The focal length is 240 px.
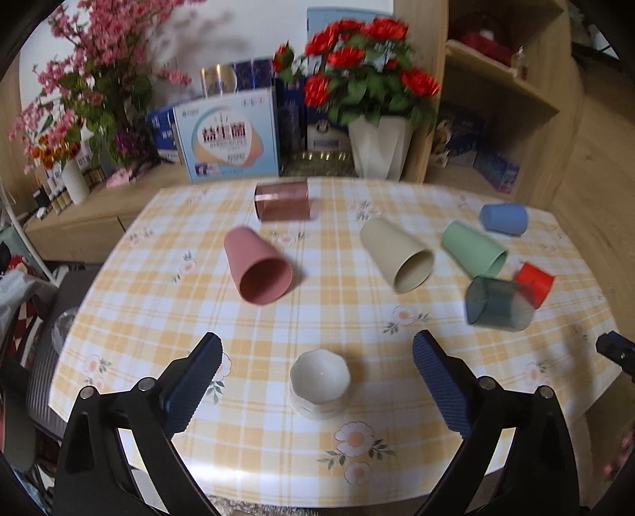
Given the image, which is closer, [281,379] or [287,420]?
[287,420]

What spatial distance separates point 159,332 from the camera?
272 mm

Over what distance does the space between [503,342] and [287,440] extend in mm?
305

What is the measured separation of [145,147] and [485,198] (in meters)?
1.161

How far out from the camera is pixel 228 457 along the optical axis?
177mm

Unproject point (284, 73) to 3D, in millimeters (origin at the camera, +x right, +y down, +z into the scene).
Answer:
(-66, -405, 400)

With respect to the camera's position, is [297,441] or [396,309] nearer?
[297,441]

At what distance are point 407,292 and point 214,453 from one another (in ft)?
1.024

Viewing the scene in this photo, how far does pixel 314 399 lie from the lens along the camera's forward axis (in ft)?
0.557

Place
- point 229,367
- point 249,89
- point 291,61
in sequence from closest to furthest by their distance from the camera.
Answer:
point 229,367, point 291,61, point 249,89

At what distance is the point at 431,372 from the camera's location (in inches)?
3.54

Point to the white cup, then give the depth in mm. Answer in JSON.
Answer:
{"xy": [319, 383], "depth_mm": 179}

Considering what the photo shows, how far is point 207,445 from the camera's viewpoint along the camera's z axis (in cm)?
18.3

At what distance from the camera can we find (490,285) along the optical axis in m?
0.250

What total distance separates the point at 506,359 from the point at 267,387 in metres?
0.311

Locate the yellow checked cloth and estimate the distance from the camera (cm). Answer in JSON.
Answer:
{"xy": [277, 317], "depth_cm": 29.8}

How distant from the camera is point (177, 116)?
1.581 feet

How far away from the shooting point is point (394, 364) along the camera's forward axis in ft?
0.825

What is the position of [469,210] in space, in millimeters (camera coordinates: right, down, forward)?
(359, -124, 480)
